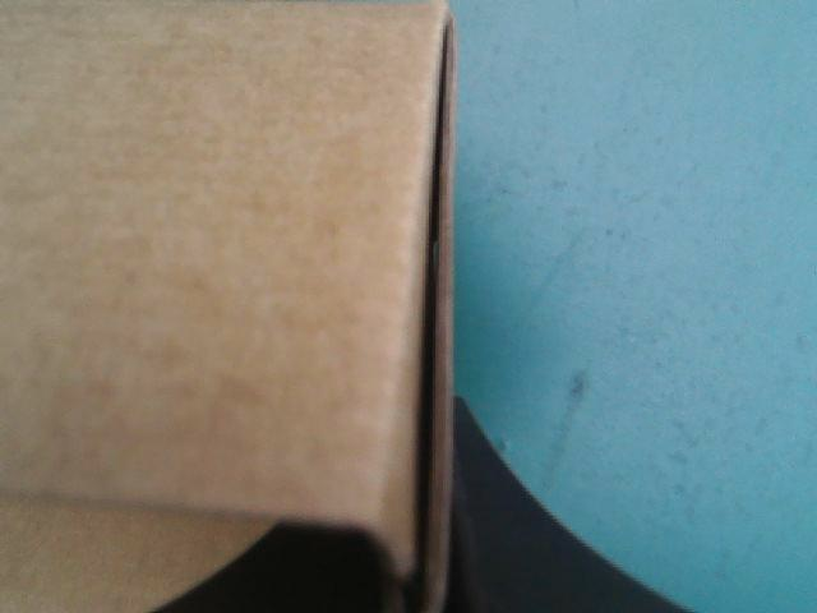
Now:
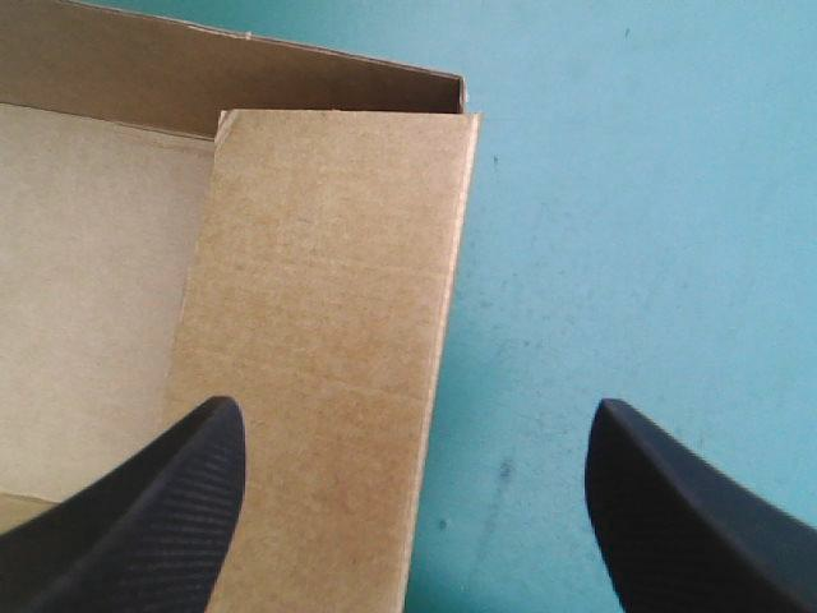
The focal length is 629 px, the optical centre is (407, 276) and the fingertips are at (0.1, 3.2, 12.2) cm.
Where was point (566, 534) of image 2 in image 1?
[651, 462]
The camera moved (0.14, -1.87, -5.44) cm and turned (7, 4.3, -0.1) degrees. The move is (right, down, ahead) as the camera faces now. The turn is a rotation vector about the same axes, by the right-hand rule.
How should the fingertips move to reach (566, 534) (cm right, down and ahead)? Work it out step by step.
Match in image 1: (651, 462)
Lens distortion: small
With the camera's turn undone = (651, 462) rotated by (-7, -4.3, 0.1) degrees = (607, 543)
Parallax in x = 607 - 566 = 41 px
Pixels from centre = 607 - 407 = 200 px
Depth = (focal length × move right - pixels from centre × move ahead) / parallax = (629 × 0.14 - 200 × (-5.44)) / 41 = (88.06 - (-1088)) / 41 = 1176.06 / 41 = 28.7 cm
Right of the camera = (x - centre x) × depth / focal length = (566 - 407) × 28.7 / 629 = 7.3 cm
Down from the camera = (y - centre y) × depth / focal length = (534 - 276) × 28.7 / 629 = 11.8 cm
Offset = (right, down, depth) - fingertips = (7.3, 11.8, 28.7) - (0.1, 3.2, 12.2) = (7.2, 8.6, 16.5) cm
Would closing now pinch that exact spot? no
